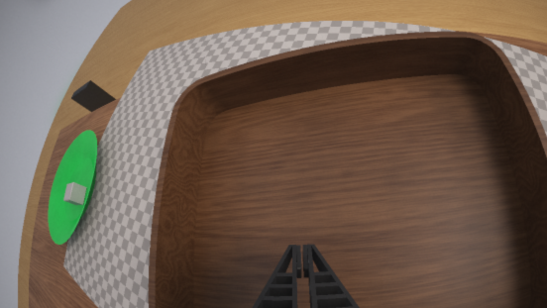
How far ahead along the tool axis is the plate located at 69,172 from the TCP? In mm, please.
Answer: Close to 166 millimeters.
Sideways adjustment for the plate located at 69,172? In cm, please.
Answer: Roughly 34.8 centimeters to the left.
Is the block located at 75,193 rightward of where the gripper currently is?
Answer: No
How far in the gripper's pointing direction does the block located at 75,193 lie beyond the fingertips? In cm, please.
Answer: The block located at 75,193 is 10.9 centimeters ahead.
